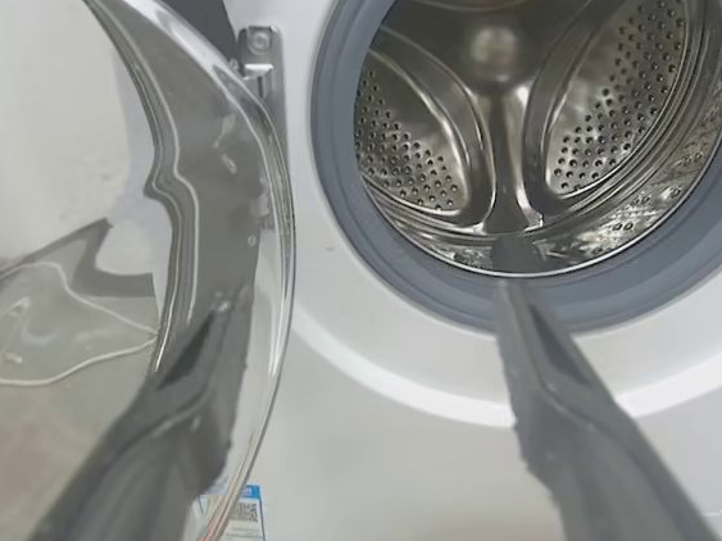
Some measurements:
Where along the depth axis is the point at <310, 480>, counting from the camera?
59.1 cm

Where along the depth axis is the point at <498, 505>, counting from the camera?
58.5 cm

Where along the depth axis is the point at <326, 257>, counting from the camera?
50.3 cm

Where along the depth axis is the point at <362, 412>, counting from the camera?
54.7 cm

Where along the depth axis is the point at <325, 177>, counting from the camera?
47.2 cm

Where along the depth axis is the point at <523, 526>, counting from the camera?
59.5 cm

